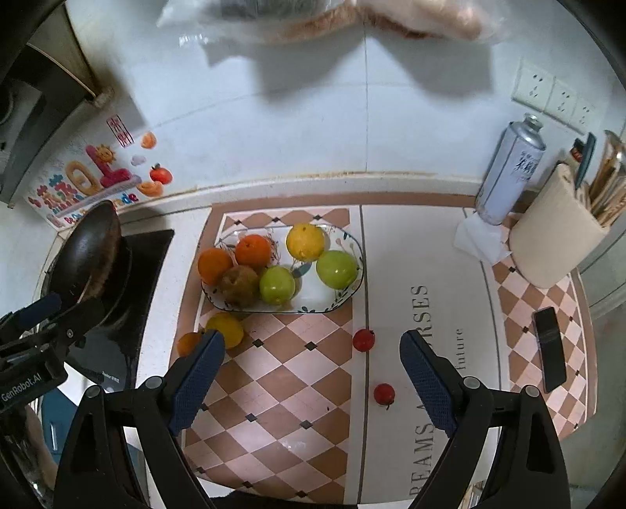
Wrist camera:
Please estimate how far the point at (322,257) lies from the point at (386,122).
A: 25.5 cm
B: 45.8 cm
A
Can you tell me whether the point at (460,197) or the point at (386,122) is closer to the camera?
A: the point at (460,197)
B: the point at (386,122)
B
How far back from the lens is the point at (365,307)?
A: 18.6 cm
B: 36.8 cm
B
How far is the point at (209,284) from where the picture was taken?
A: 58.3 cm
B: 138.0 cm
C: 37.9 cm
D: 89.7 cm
C
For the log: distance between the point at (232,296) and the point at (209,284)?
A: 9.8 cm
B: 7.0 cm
B
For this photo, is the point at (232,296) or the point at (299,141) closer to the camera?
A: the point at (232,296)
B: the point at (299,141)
A
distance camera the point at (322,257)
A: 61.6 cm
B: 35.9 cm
B
